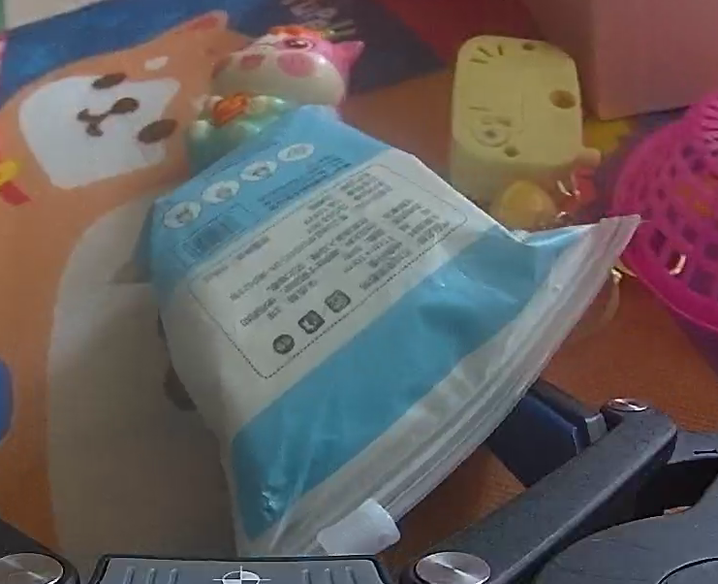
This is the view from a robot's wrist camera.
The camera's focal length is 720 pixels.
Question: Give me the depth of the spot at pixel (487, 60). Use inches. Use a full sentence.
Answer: The spot at pixel (487, 60) lies at roughly 8.3 in from the camera.

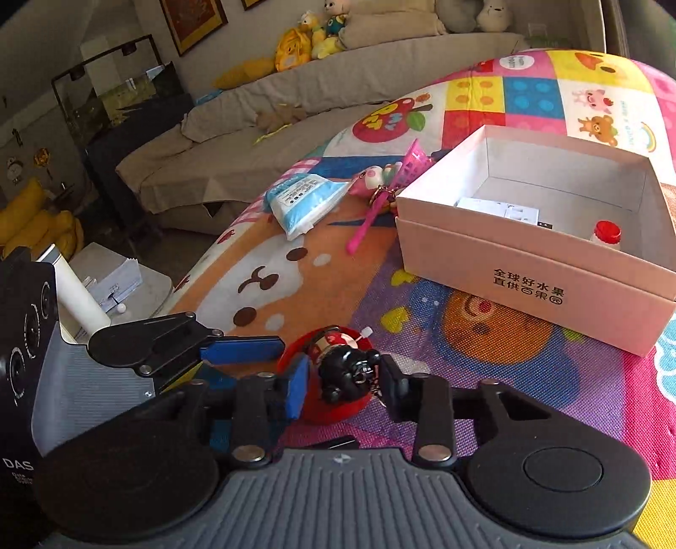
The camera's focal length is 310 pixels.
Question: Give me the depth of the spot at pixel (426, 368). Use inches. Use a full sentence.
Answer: The spot at pixel (426, 368) lies at roughly 7.3 in from the camera.

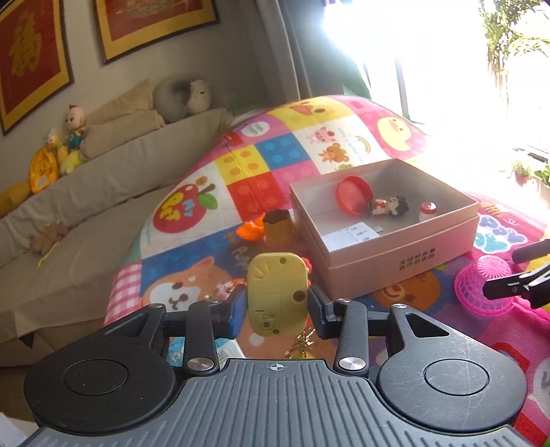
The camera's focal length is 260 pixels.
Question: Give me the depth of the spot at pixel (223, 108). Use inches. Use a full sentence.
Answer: The spot at pixel (223, 108) lies at roughly 45.4 in from the camera.

